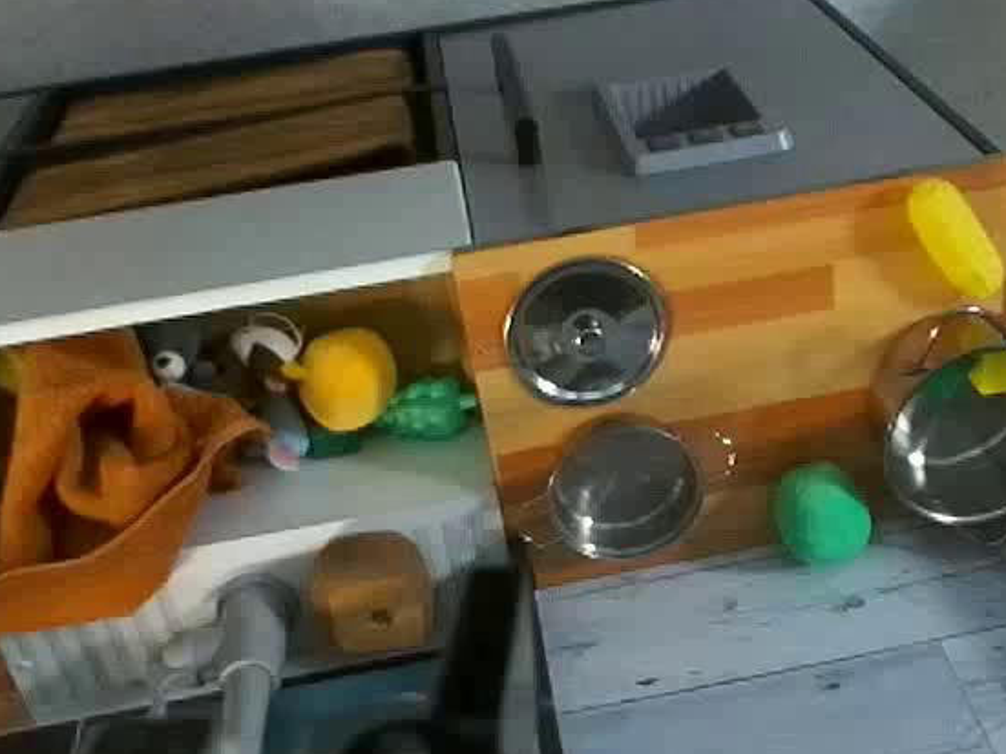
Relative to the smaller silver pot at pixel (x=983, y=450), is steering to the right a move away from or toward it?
toward
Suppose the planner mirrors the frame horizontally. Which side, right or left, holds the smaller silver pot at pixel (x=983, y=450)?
left
